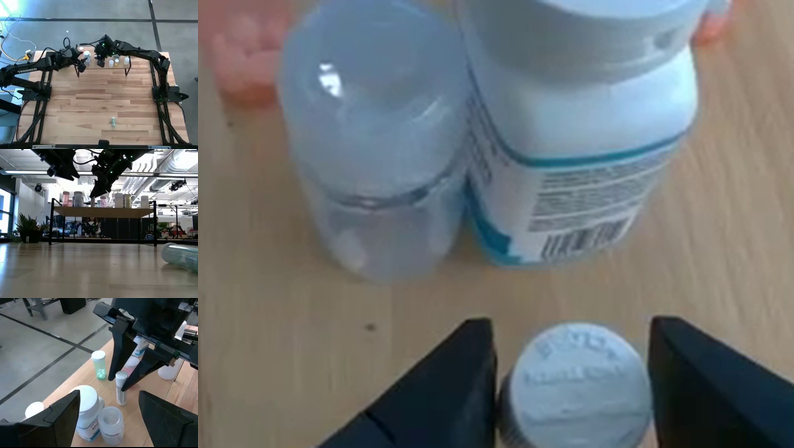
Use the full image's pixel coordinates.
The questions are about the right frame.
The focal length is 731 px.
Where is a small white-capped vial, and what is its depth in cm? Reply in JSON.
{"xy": [574, 394], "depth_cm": 9.0}
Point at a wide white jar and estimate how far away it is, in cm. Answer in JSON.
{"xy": [585, 42], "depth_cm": 10.6}
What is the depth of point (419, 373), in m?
0.09
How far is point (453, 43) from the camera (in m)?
0.12
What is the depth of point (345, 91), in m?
0.12
